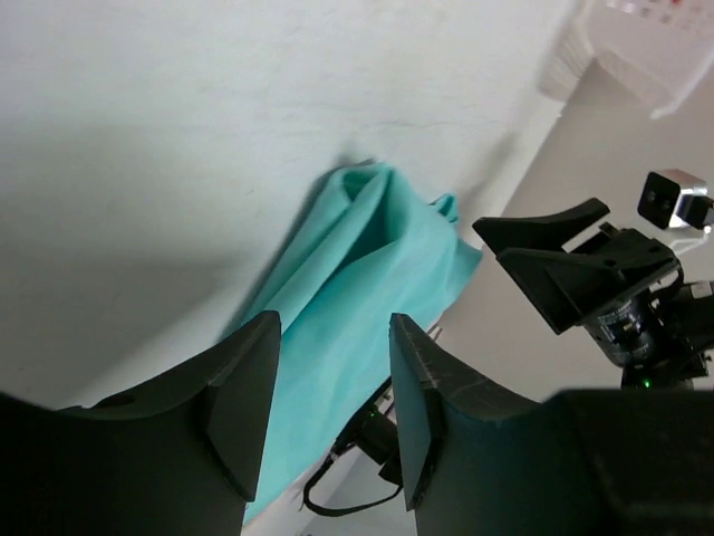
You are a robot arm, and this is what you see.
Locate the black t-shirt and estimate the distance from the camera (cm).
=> I can't spot any black t-shirt.
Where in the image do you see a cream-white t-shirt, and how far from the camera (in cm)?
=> I don't see a cream-white t-shirt.
